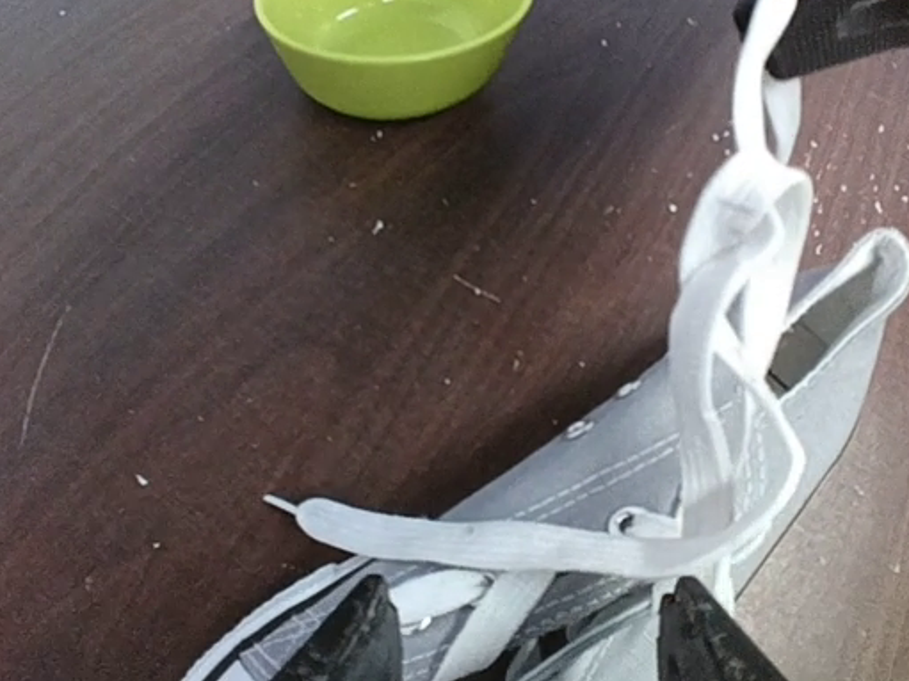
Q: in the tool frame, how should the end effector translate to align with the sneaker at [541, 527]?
Right: 0.2 cm, up: 0.1 cm.

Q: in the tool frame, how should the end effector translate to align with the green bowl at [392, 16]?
Left: 6.5 cm, up: 10.1 cm.

